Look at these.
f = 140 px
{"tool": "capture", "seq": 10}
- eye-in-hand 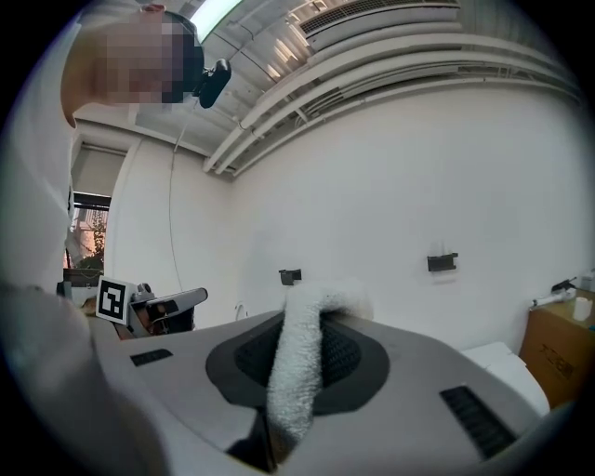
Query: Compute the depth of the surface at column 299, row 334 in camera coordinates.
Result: 78 mm from the camera.
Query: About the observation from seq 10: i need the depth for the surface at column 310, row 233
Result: About 1296 mm.
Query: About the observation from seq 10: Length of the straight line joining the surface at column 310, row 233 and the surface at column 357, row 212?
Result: About 459 mm apart.
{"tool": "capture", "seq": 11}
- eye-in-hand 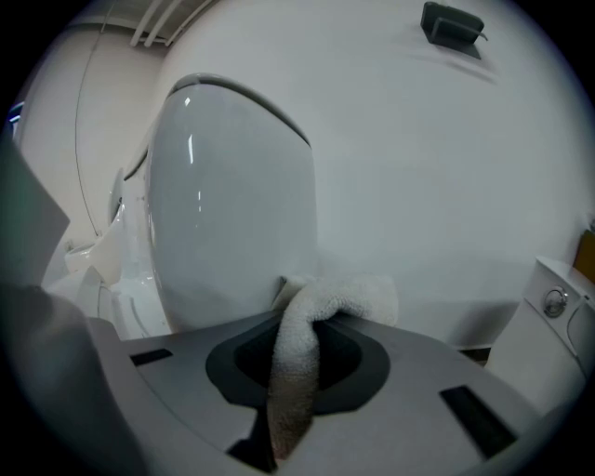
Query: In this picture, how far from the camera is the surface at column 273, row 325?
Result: It's 77 mm away.
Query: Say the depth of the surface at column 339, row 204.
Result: 340 mm from the camera.
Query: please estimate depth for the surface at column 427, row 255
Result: It's about 278 mm away.
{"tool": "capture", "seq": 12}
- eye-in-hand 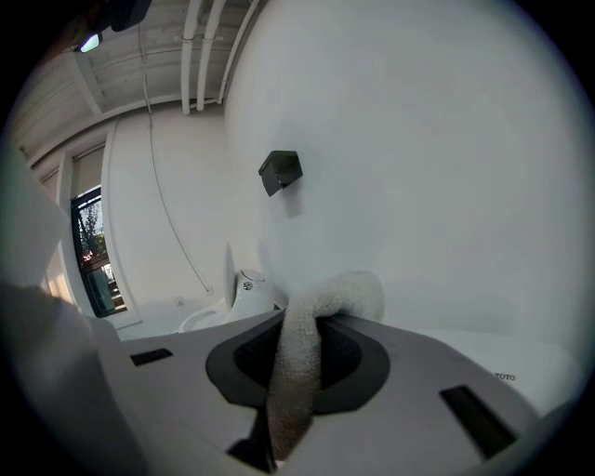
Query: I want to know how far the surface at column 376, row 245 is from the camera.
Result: That's 376 mm.
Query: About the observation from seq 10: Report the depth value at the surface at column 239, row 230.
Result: Estimated at 2000 mm.
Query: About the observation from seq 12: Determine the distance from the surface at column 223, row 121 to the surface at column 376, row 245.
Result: Looks like 2482 mm.
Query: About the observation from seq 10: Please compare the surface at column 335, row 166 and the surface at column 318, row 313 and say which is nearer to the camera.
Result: The nearer one is the surface at column 318, row 313.
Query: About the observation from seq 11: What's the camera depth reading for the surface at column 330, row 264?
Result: 397 mm, roughly.
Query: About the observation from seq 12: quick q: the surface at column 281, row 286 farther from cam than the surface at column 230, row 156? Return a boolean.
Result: False
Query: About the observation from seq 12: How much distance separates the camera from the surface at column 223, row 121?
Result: I'd say 1510 mm.
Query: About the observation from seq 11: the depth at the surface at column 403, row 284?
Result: Approximately 323 mm.
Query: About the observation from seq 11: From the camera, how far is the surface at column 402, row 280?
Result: The surface at column 402, row 280 sits about 322 mm away.
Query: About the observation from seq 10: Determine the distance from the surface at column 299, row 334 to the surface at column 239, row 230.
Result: 2135 mm or so.
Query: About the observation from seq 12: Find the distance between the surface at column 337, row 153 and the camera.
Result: Depth: 389 mm.
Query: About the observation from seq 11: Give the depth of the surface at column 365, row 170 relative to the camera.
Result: It's roughly 292 mm from the lens.
